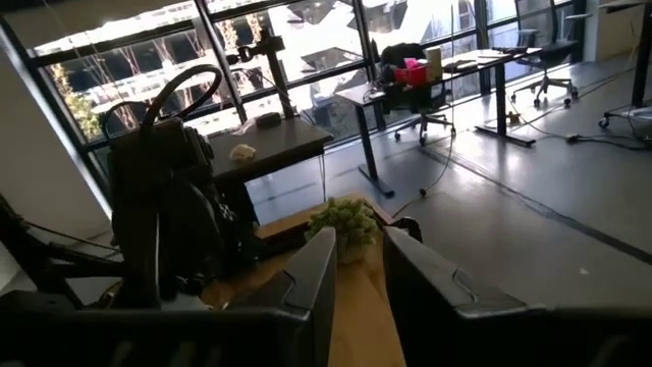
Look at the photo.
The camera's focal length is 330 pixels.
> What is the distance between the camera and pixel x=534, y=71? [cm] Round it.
Around 436 cm.
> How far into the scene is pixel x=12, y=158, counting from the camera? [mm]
Pixel x=12, y=158 sits about 2959 mm away.
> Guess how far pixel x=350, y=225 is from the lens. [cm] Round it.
About 69 cm.
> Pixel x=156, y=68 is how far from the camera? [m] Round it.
Pixel x=156, y=68 sits about 3.25 m away.
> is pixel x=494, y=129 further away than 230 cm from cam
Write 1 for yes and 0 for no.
1
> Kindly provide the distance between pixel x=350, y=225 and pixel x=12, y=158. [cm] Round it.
My estimate is 372 cm.
